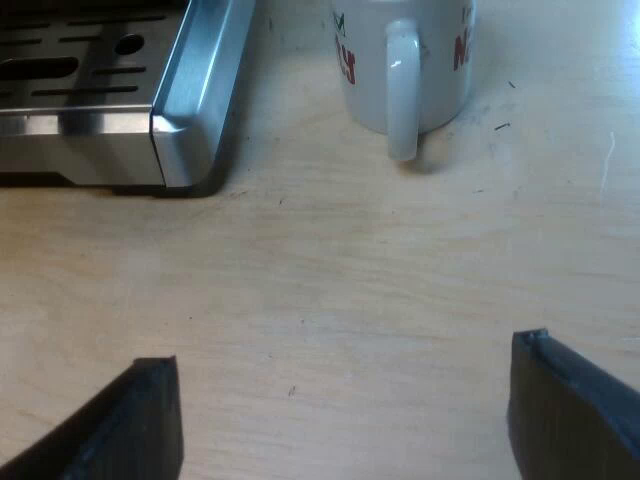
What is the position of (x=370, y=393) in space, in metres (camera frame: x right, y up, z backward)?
(0.020, -0.067, -0.289)

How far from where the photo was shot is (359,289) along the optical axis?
0.322 m

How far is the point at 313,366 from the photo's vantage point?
11.83 inches

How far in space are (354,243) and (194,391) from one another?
0.115m

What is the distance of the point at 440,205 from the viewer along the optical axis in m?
0.345

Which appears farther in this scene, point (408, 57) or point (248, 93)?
point (248, 93)

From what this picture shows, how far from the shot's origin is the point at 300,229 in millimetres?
348

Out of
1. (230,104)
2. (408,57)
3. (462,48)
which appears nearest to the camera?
(408,57)

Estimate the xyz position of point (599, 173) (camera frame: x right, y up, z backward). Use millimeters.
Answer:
(151, 43, -343)

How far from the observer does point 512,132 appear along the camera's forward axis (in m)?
0.368

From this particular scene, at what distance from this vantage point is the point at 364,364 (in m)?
0.298

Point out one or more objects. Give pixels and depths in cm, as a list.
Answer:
- white mug (405, 65): 30.2 cm

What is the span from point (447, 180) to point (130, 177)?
7.27 inches

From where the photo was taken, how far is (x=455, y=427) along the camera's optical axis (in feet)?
0.904

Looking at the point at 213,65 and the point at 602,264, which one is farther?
the point at 213,65

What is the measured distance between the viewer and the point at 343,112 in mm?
397

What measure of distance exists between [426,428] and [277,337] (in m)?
0.086

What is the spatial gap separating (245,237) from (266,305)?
48 millimetres
